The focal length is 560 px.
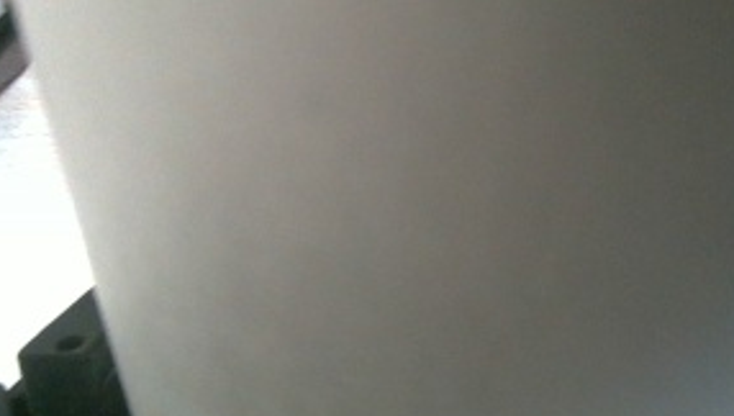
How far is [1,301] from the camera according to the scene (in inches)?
6.03

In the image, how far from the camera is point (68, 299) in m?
0.167

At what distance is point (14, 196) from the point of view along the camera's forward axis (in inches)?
6.56

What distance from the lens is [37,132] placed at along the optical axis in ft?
0.588

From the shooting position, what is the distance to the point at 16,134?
0.571 feet

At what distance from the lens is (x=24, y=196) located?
16.9cm

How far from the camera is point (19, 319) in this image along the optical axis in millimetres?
155

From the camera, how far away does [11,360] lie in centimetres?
14.9

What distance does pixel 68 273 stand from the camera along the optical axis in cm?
17.0
